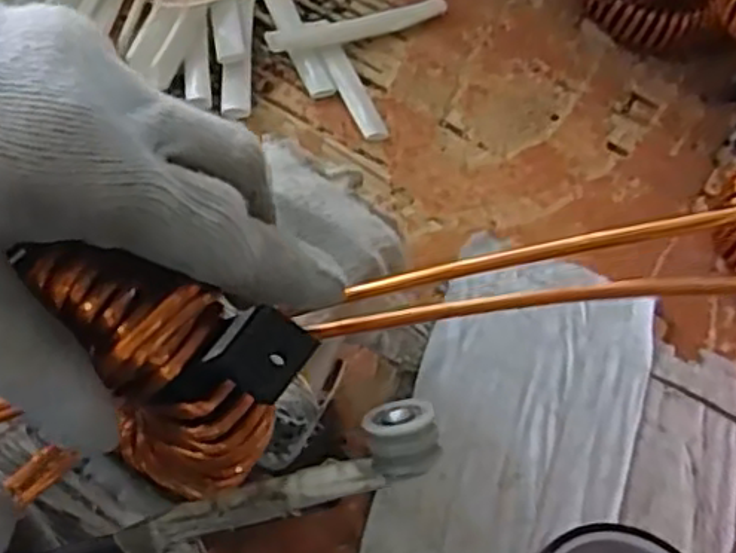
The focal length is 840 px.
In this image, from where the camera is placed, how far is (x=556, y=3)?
712 millimetres

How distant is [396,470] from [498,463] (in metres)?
0.248

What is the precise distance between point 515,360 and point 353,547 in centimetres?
15.3

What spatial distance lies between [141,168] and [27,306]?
0.158ft

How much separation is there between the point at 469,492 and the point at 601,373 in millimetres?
116

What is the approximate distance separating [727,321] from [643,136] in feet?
0.505

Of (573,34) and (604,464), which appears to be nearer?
(604,464)

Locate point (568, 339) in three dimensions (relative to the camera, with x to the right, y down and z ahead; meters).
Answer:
(0.113, 0.040, 0.528)

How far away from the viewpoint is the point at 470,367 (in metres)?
0.499

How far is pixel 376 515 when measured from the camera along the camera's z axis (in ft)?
1.415

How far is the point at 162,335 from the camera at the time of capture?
22.6 cm

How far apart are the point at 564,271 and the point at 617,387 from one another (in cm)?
8.2

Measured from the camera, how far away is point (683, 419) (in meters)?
0.514

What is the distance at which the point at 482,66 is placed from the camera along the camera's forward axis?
0.656 meters

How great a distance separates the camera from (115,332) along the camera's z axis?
0.222 meters

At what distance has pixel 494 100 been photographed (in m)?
0.640

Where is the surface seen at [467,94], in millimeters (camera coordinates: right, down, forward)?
(62, -122, 637)

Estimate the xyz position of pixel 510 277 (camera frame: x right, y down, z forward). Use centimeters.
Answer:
(8.1, 0.4, 54.1)

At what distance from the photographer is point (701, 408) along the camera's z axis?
521 millimetres
